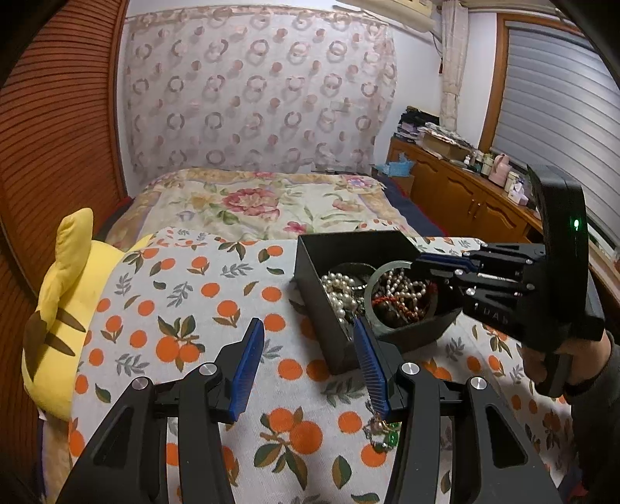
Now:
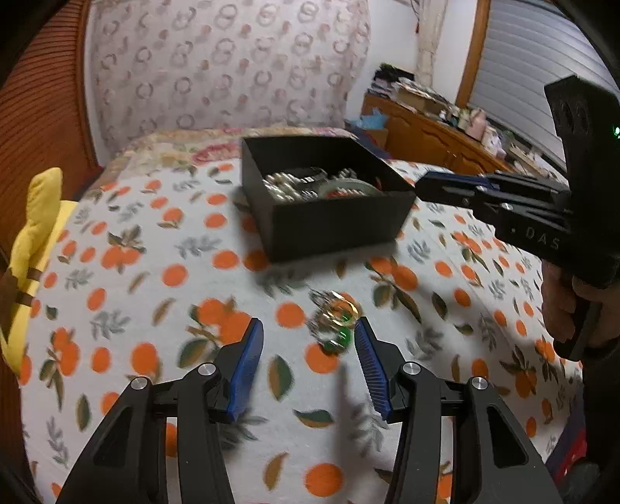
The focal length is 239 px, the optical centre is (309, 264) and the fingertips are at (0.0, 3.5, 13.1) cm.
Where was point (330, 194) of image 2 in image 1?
[381, 298]
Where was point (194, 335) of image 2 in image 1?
[267, 440]
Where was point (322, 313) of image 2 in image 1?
[376, 419]
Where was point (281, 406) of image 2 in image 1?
[341, 492]
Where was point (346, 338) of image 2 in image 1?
[394, 440]
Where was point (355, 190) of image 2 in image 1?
[403, 292]
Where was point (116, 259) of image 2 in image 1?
[173, 352]
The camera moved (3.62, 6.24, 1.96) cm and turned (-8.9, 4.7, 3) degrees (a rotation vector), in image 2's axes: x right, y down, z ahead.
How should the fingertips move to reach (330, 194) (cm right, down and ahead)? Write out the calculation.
In image 1: (381, 298)
Lens distortion: small
With the camera's turn undone = (381, 298) rotated by (8.9, -4.7, -3) degrees = (360, 257)
Shift in y = 257 − 194 = 63 px
Pixels from centre = 257 − 264 = -7 px
Depth = (focal length × move down − pixels from centre × move ahead) ÷ shift = (239 × 6.24 − (-7) × 1.96) ÷ 63 = (1491.36 − (-13.72)) ÷ 63 = 1505.08 ÷ 63 = 23.9 cm
Right of the camera = (x − centre x) × depth ÷ focal length = (330 − 309) × 23.9 ÷ 239 = 2.1 cm
Down from the camera = (y − centre y) × depth ÷ focal length = (194 − 264) × 23.9 ÷ 239 = -7.0 cm
Offset = (right, down, depth) − fingertips = (2.1, -7.0, 23.9) − (0.0, 3.5, 13.1) = (2.1, -10.5, 10.8) cm
Between the fingers? no
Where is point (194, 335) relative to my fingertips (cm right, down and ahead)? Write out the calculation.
In image 1: (267, 440)
Lens distortion: too large to triangulate
Depth by eye ≈ 13.3 cm
Right of the camera ≈ -7.3 cm
Down from the camera ≈ 4.5 cm
Offset = (right, down, depth) − fingertips = (-7.3, 4.5, 13.3) − (0.0, 3.5, 13.1) = (-7.3, 1.0, 0.2) cm
Between the fingers? no
